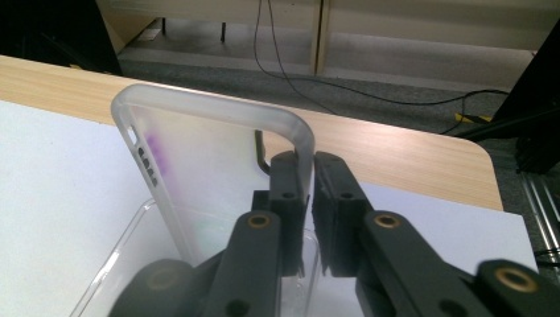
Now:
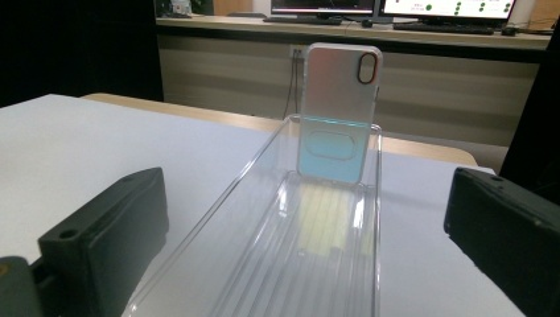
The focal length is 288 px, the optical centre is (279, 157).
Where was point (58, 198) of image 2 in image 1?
out of view
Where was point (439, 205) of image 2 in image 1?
out of view
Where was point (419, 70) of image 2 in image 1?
out of view
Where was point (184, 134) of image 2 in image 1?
[39, 157]
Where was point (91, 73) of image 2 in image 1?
out of view
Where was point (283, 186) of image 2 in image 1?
hidden
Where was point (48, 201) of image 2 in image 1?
out of view
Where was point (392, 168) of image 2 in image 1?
hidden
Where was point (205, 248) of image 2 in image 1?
out of view
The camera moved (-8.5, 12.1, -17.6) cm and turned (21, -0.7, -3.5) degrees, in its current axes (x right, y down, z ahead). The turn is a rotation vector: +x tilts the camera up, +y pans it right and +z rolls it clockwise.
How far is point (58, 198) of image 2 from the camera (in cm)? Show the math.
Same point in image 1: out of view, so can't triangulate
Depth: about 29.7 cm
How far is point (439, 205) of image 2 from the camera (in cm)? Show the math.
Same point in image 1: out of view, so can't triangulate
Depth: about 30.2 cm
